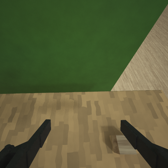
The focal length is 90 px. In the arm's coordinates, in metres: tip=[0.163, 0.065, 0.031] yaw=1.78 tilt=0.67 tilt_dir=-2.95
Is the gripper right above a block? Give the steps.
Block: at (122, 145)
Where the gripper would land if lowered straight down: (82, 130)
Error right in the image ≈ 0.077 m
Error up in the image ≈ -0.028 m
Image right, in the arm's axes = (cos(yaw), sin(yaw)) = (cos(1.78), sin(1.78)) = (-0.208, 0.978)
Image up, in the arm's axes = (-sin(yaw), cos(yaw)) = (-0.978, -0.208)
Move = error right × image right + error up × image up = 0.077 × (-0.208, 0.978) + (-0.028) × (-0.978, -0.208) = (0.011, 0.081) m
Goal = tip + move = (0.163, 0.065) + (0.011, 0.081) = (0.174, 0.146) m
Distance to move = √(0.011² + 0.081²) = 0.082 m
Lined up (within 0.02 m)? 0.082 ≥ 0.02, so no
